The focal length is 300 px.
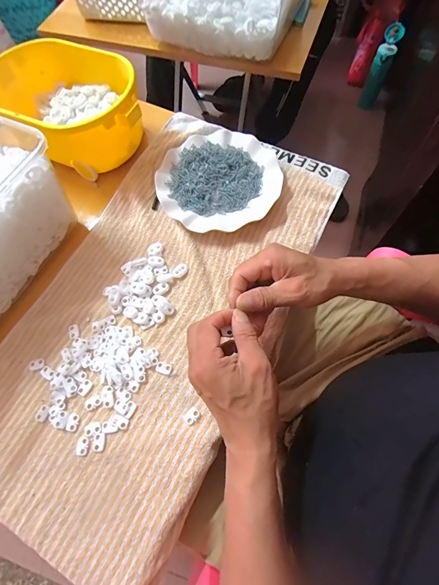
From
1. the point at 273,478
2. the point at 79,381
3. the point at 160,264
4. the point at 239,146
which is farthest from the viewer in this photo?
the point at 239,146

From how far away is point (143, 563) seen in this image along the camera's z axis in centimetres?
29.7

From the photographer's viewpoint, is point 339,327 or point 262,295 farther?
point 339,327

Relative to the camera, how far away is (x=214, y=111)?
1255 millimetres

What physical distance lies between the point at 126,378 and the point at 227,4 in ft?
2.173

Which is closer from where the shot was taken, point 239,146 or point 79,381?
point 79,381

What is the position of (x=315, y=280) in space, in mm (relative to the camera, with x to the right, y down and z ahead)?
(95, -12, 302)

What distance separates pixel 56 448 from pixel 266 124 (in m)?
1.160

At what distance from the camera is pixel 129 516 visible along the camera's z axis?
31.3 centimetres

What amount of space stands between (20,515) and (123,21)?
35.21 inches

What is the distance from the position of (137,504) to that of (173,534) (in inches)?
1.87

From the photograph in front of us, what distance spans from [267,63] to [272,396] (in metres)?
0.622

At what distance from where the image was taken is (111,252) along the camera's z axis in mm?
440

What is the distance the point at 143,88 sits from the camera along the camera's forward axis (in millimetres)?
1034

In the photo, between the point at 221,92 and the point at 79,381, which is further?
the point at 221,92

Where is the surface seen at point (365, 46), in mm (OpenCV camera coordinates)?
(557, -938, 1159)

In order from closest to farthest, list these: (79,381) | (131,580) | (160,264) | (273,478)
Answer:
(273,478), (131,580), (79,381), (160,264)

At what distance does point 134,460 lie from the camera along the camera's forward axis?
0.332 meters

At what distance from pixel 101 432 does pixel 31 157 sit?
0.316 metres

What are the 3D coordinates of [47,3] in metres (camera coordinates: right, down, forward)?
(-0.584, -0.984, 1.036)

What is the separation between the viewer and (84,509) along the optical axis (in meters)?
0.319

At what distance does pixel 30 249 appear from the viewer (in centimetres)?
39.0

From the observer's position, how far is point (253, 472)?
10.12 inches
